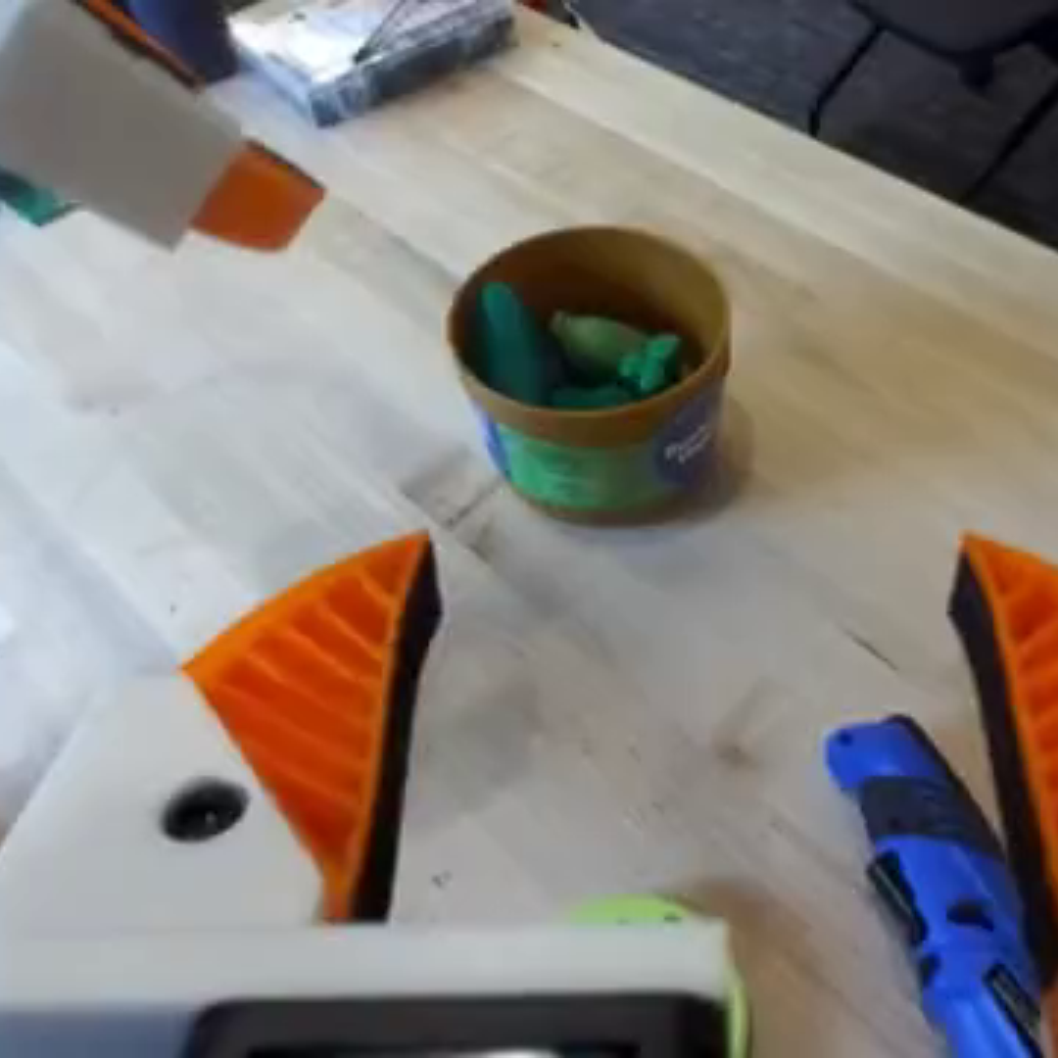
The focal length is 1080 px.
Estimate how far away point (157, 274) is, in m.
0.706
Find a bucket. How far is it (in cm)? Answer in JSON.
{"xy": [609, 465], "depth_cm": 51.7}
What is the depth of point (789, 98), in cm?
231.4
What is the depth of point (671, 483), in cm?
54.3
